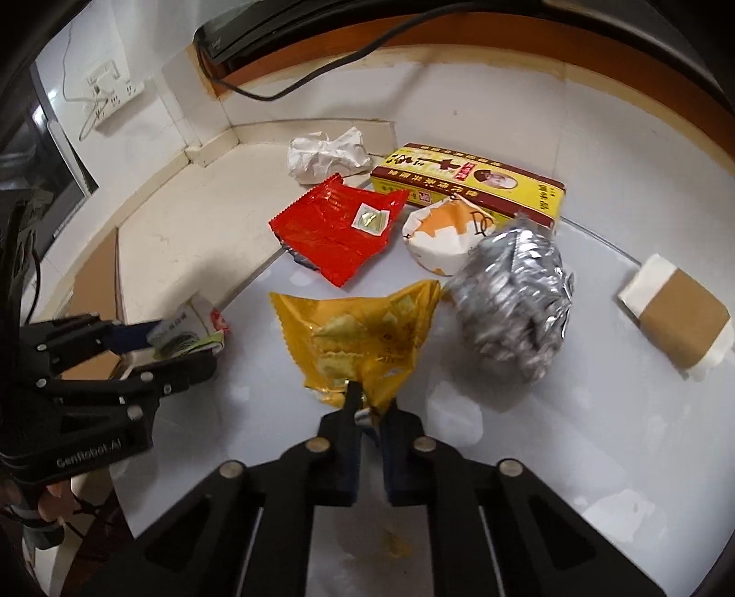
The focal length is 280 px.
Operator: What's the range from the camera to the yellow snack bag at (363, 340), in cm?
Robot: 10.2 cm
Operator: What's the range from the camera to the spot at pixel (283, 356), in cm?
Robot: 15.6 cm
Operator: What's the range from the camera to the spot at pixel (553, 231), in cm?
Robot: 14.1 cm
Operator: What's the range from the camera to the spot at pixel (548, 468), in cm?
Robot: 9.4 cm
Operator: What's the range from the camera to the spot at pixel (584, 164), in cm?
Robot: 12.2 cm
